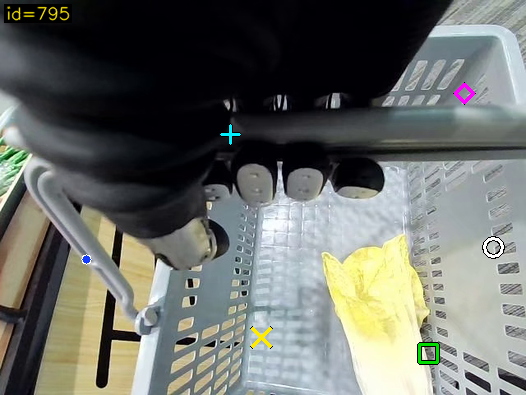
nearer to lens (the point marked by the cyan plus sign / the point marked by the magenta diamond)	point marked by the cyan plus sign
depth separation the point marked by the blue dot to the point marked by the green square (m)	0.144
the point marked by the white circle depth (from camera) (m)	0.177
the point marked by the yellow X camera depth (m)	0.316
